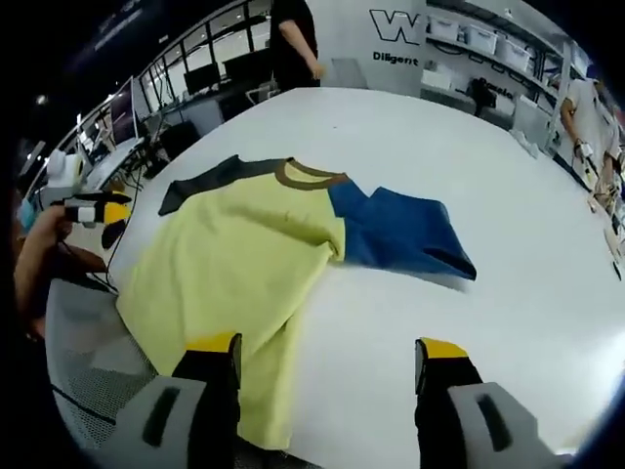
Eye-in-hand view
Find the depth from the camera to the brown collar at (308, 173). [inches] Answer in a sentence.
The camera sees the brown collar at (308, 173) at a depth of 13.8 in.

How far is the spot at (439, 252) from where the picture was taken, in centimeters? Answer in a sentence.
Measured from the camera, the spot at (439, 252) is 21.5 cm away.

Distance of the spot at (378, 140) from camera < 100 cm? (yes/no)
yes

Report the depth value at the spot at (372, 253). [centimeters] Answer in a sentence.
The spot at (372, 253) lies at roughly 23.3 cm from the camera.

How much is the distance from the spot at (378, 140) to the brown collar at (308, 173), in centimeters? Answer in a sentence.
The distance separating the spot at (378, 140) and the brown collar at (308, 173) is roughly 20.8 cm.

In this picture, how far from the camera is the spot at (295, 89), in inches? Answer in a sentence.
The spot at (295, 89) has a depth from the camera of 35.4 in.

